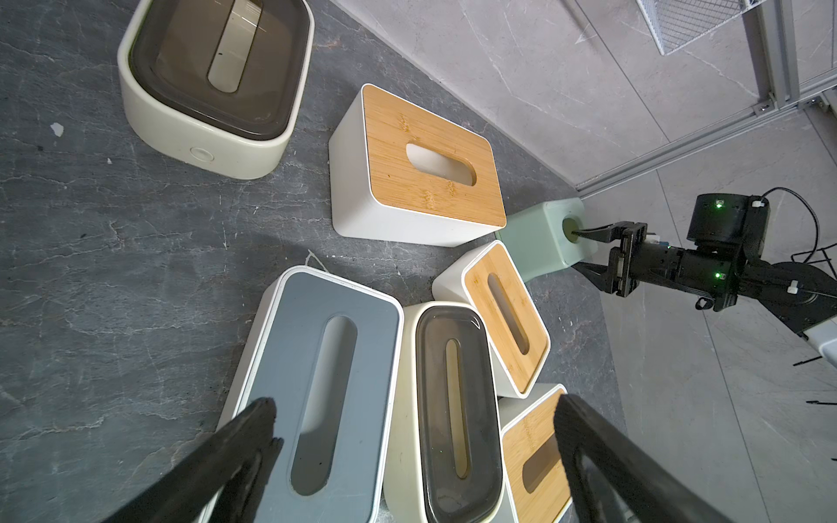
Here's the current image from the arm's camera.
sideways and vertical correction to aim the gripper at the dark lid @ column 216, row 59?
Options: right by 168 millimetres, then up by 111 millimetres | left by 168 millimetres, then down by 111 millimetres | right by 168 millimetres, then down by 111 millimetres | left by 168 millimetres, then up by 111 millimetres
left by 168 millimetres, then up by 111 millimetres
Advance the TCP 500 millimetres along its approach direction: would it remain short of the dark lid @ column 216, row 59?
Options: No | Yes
No
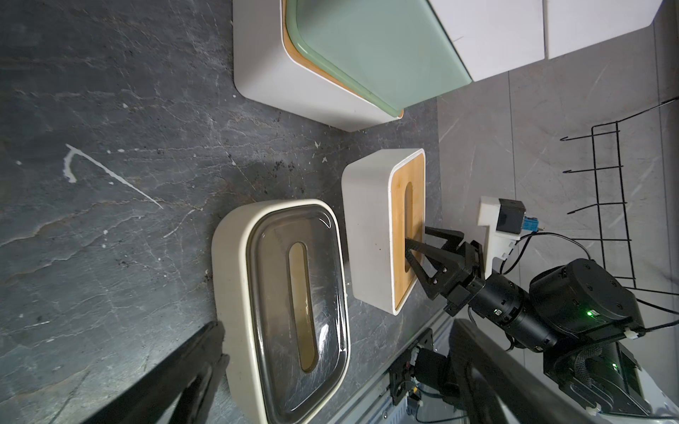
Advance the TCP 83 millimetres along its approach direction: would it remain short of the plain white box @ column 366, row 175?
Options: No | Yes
Yes
